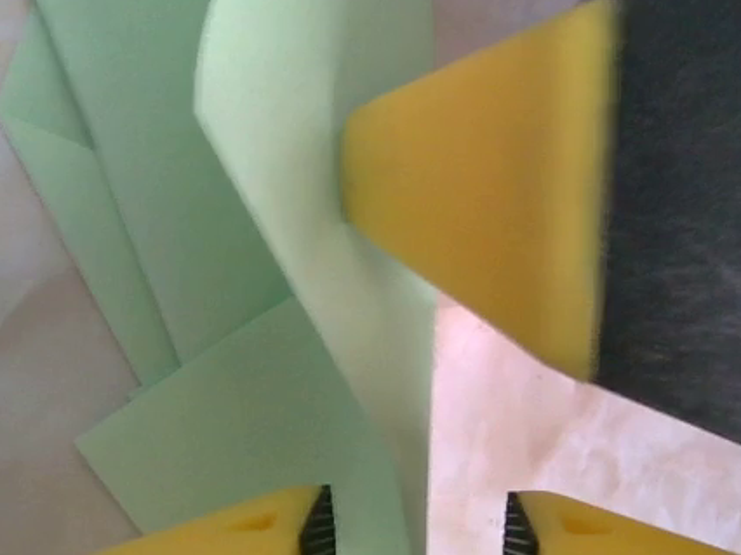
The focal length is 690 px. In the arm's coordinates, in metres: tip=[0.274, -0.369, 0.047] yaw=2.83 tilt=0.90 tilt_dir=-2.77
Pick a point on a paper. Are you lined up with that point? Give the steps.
Paper: at (258, 418)
Where the gripper would land if lowered straight down: (294, 482)
Offset right in the picture ≈ -0.007 m
Offset up in the picture ≈ 0.011 m
Picture right, in the arm's axes = (cos(yaw), sin(yaw)) = (cos(2.83), sin(2.83)) = (-0.952, 0.307)
Picture up, in the arm's axes = (-sin(yaw), cos(yaw)) = (-0.307, -0.952)
Move = offset right * picture right + offset up * picture up = -0.007 * (-0.952, 0.307) + 0.011 * (-0.307, -0.952) = (0.003, -0.013) m
Goal = tip + move = (0.274, -0.369) + (0.003, -0.013) = (0.277, -0.382) m
Length of the move = sqrt(0.003^2 + (-0.013)^2) = 0.013 m
Lined up (within 0.02 m)? 0.013 < 0.02, so yes
